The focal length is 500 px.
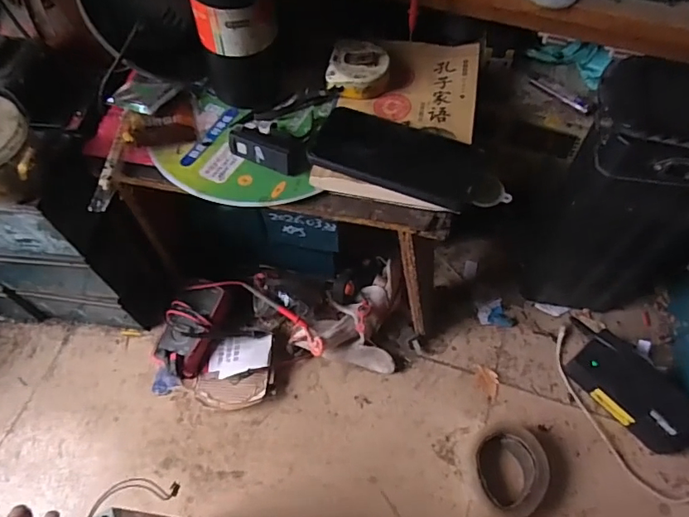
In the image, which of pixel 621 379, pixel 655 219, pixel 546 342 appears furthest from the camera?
pixel 546 342

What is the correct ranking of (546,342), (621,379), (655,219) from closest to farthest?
(655,219), (621,379), (546,342)

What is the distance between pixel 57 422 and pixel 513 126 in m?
0.725

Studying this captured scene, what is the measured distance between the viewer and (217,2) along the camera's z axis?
0.462m

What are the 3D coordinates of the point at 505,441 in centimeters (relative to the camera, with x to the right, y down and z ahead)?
(20.5, 23.2, 63.8)

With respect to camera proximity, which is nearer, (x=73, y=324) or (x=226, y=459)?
(x=226, y=459)

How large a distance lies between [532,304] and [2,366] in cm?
77.6

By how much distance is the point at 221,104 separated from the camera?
57.0 centimetres

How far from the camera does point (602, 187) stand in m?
0.490

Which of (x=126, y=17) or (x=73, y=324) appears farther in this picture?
(x=73, y=324)

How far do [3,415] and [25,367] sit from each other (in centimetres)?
6.8

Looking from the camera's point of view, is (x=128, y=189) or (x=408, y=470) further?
(x=408, y=470)

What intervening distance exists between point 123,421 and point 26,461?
4.93 inches

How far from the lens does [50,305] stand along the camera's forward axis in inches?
27.99

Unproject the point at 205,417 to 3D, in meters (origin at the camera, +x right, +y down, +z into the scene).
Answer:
(-0.187, 0.215, 0.684)

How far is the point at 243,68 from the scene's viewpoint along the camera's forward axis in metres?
0.525

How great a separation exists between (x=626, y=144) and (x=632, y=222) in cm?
12.0

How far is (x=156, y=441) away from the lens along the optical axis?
26.38 inches

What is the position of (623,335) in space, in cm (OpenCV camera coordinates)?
(40.7, 11.1, 72.8)

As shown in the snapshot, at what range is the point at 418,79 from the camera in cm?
56.3

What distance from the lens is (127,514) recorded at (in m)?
0.415

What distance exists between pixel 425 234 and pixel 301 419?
0.332m

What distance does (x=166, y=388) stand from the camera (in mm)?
698
